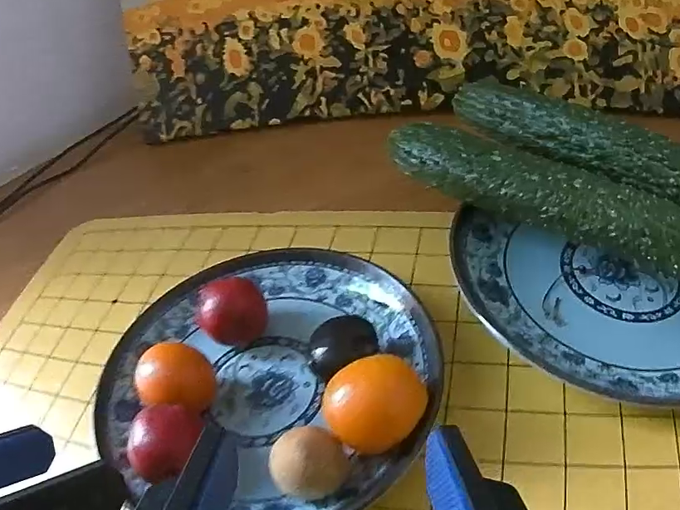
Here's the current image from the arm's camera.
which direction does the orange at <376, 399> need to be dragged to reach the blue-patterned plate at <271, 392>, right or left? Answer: left
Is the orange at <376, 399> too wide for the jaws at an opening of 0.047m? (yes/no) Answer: No.
